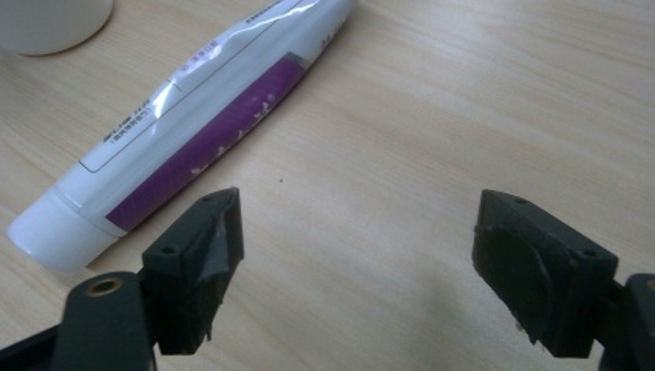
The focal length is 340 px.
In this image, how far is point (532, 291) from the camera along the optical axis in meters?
0.074

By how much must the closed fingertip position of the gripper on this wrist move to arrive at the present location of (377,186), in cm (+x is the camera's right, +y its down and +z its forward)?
(1.4, -0.6, 3.8)

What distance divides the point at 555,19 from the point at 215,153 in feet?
0.700

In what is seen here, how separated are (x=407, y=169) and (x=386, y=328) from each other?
0.226 feet

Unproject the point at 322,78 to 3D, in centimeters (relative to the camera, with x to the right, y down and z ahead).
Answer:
(-0.3, -5.7, 18.0)

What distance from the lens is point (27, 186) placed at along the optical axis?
0.499 ft

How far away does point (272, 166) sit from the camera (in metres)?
0.155

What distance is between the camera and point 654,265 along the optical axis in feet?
0.436

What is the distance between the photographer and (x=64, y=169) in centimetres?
15.6

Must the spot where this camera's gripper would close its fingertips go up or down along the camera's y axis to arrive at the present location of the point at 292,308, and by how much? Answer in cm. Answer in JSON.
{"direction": "down", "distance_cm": 4.0}

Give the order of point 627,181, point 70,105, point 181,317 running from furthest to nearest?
point 70,105 > point 627,181 > point 181,317

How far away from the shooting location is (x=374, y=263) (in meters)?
0.134

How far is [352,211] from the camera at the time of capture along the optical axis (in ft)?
0.475

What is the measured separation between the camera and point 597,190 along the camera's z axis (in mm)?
148

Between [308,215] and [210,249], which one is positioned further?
[308,215]

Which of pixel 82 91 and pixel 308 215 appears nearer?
pixel 308 215

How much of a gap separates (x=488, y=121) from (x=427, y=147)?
3.6 centimetres

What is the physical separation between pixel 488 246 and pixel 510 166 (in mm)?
80

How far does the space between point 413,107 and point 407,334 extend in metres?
0.107

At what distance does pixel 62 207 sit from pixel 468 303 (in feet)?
0.508

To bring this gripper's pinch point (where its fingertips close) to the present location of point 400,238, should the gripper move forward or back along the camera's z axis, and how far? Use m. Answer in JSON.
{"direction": "forward", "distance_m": 0.026}

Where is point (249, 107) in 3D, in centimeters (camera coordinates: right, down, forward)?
(-3.5, -3.5, 15.2)

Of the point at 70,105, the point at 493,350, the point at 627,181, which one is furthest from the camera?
the point at 70,105

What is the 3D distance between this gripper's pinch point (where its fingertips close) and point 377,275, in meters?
0.037

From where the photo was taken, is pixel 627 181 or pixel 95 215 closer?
pixel 95 215

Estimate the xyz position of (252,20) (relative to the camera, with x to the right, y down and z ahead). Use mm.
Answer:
(-34, -75, 153)

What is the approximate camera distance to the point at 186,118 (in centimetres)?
13.8
